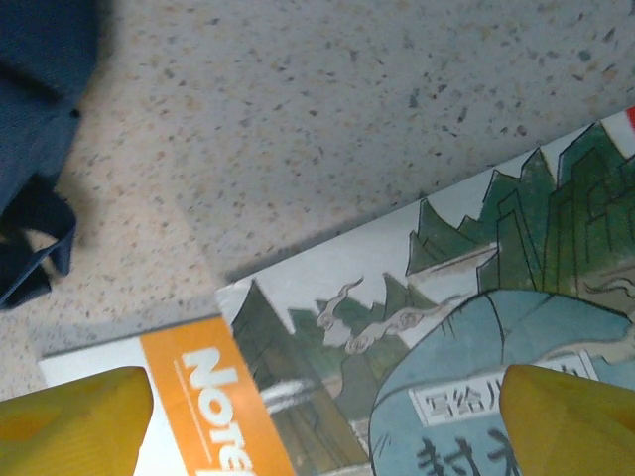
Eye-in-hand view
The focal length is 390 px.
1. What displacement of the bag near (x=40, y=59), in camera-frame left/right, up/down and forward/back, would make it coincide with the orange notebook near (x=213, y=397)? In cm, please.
right by 5.4 centimeters; down by 13.5 centimeters; forward by 3.2 centimeters
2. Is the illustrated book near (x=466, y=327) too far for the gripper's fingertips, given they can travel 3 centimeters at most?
yes
